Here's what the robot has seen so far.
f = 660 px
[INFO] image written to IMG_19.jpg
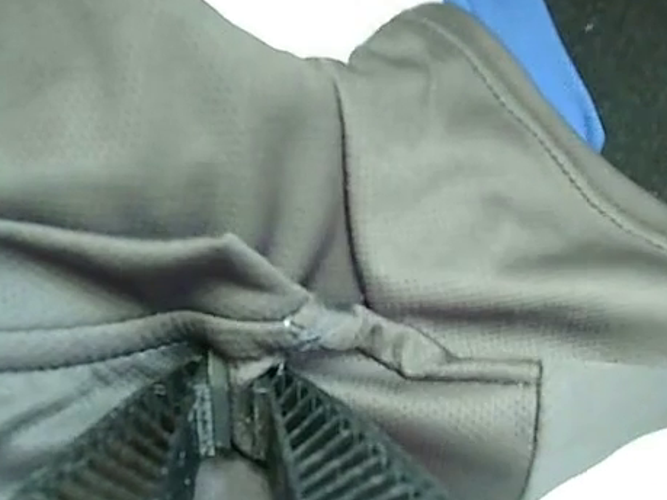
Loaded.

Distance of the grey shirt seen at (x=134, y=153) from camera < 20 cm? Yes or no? Yes.
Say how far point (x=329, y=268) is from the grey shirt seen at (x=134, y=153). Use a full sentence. The Euclidean distance from point (x=329, y=268) to the grey shirt seen at (x=134, y=153) measures 5.6 cm.
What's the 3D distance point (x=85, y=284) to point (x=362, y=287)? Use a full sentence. The Euclidean distance from point (x=85, y=284) to point (x=362, y=287) measures 6.7 cm.
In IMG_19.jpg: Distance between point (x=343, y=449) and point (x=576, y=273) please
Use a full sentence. A straight line from point (x=343, y=449) to point (x=576, y=273) would be 9.0 cm long.
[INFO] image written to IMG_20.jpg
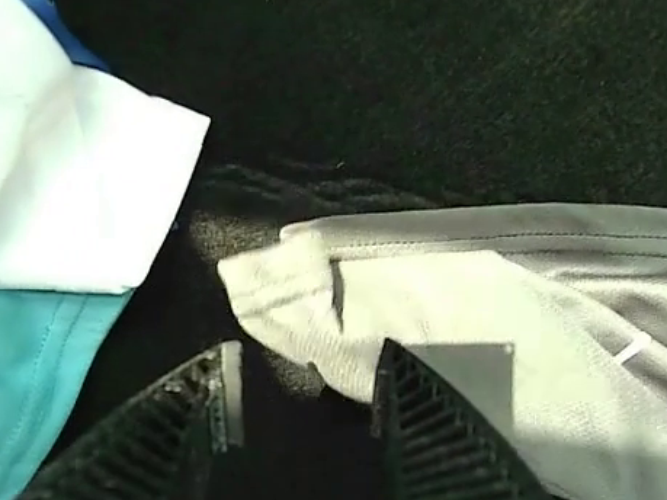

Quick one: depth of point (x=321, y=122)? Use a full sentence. The camera depth at point (x=321, y=122) is 20.9 cm.
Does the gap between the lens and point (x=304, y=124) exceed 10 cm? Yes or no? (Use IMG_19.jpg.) Yes.
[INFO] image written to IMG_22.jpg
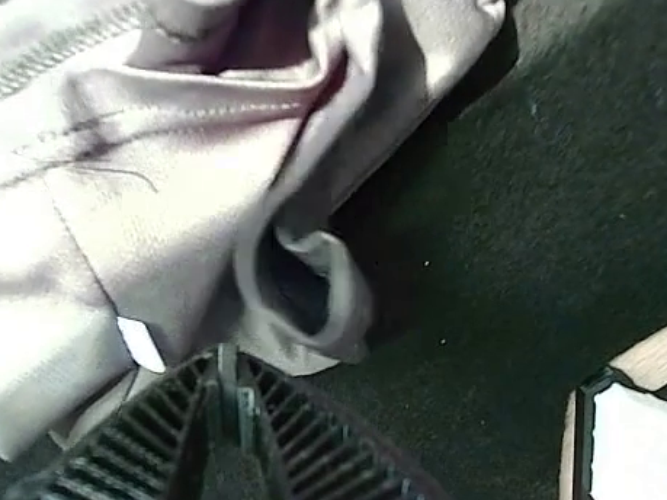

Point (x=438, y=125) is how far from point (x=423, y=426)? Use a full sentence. Point (x=423, y=426) and point (x=438, y=125) are 10.5 cm apart.
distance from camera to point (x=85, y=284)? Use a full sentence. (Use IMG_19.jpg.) The camera sees point (x=85, y=284) at a depth of 14.7 cm.
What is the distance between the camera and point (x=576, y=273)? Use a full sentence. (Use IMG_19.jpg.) The distance between the camera and point (x=576, y=273) comes out to 17.5 cm.
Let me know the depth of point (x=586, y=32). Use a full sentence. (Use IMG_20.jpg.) The range from the camera to point (x=586, y=32) is 20.4 cm.
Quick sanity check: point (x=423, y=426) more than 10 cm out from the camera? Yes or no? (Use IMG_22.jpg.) Yes.
